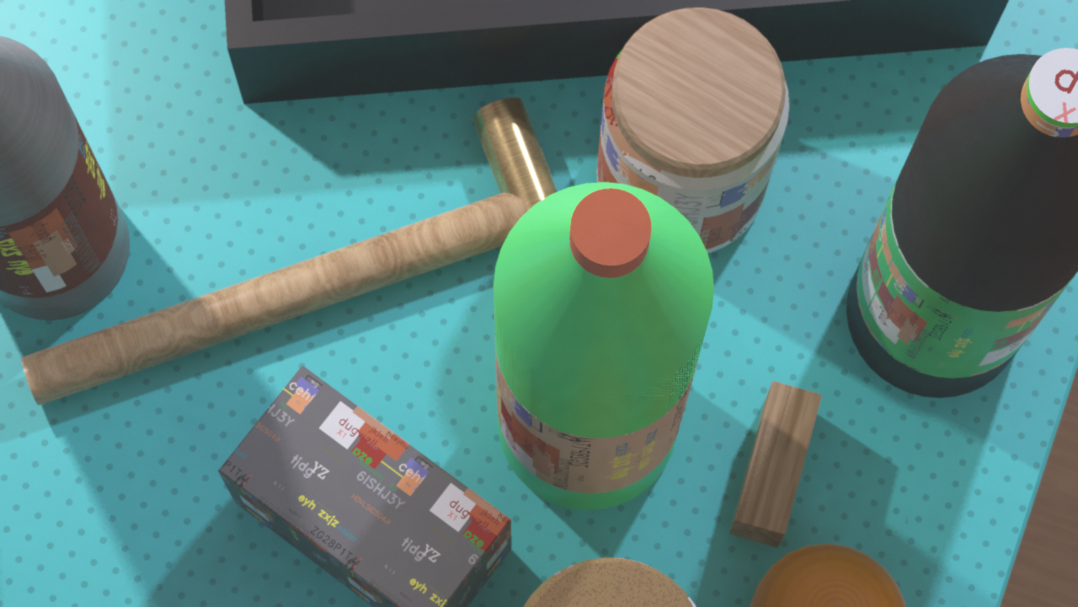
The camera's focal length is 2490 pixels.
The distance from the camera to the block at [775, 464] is 46.3 inches.
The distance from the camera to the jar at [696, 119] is 44.2 inches.
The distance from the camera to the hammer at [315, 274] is 47.6 inches.
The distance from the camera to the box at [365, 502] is 44.4 inches.
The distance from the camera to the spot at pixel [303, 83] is 48.8 inches.
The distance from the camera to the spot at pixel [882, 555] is 47.2 inches.
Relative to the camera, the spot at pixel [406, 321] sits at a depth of 48.4 inches.
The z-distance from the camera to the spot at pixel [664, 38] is 44.6 inches.
